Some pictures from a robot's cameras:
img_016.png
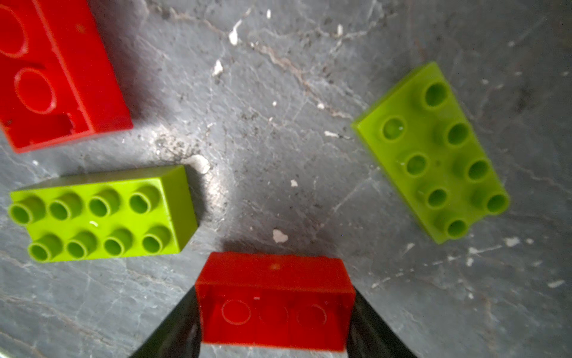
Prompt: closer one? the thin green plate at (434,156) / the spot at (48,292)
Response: the thin green plate at (434,156)

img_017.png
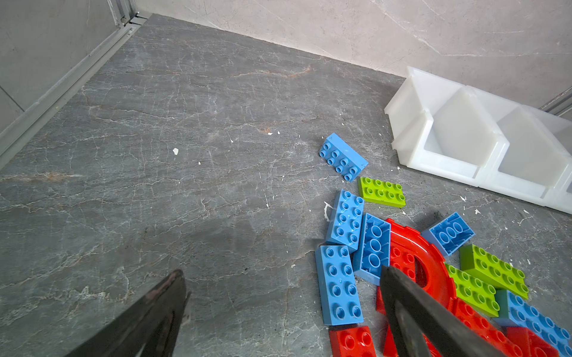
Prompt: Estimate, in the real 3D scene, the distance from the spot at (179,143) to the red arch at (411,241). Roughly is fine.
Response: 12 inches

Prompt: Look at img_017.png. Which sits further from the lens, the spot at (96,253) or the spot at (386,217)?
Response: the spot at (386,217)

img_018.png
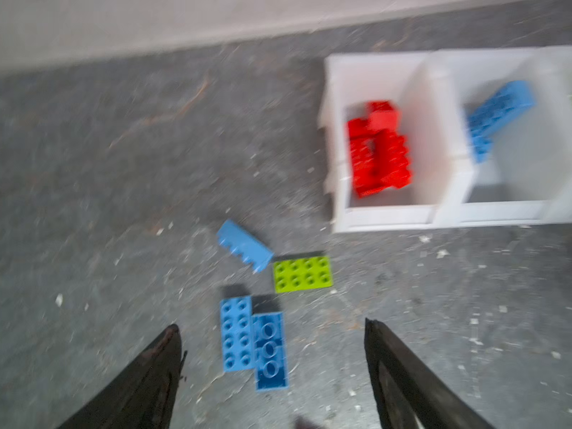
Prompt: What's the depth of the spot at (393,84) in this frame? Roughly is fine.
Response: 12 inches

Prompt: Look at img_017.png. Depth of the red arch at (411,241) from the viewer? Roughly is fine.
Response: 10 inches

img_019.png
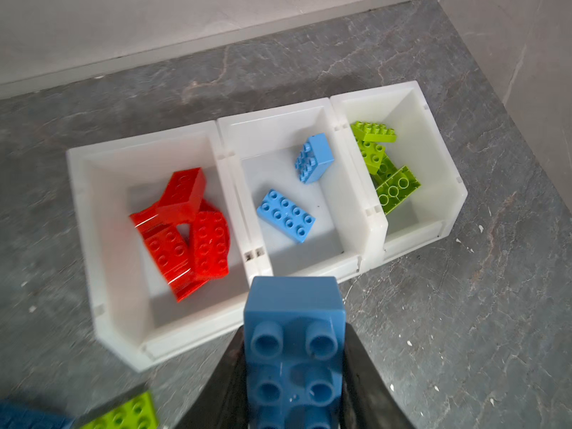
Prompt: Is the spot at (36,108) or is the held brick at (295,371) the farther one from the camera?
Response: the spot at (36,108)

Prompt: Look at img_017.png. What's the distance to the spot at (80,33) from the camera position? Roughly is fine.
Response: 14 inches

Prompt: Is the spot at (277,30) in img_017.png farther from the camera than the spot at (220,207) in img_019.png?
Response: yep

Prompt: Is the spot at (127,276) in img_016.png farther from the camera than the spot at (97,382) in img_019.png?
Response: nope

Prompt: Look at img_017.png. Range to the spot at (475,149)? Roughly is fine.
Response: 12 inches

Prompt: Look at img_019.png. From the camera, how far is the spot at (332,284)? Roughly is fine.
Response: 3 inches

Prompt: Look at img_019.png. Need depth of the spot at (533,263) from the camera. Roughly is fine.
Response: 14 inches

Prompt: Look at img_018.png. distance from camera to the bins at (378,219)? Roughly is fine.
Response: 10 inches

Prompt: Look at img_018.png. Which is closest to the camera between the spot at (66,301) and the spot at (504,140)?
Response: the spot at (66,301)

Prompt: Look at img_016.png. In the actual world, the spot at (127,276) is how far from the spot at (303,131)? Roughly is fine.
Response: 5 inches

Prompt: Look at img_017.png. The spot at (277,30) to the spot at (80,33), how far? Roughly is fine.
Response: 15 inches

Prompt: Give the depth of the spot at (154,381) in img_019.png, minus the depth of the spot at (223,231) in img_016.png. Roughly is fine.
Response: 6 inches

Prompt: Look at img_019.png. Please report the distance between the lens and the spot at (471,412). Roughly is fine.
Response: 11 inches

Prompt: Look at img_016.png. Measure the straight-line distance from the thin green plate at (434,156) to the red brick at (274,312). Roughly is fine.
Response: 3 inches

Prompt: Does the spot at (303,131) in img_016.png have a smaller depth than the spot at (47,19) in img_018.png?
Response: yep

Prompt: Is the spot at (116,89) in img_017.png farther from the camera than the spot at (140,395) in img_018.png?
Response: yep

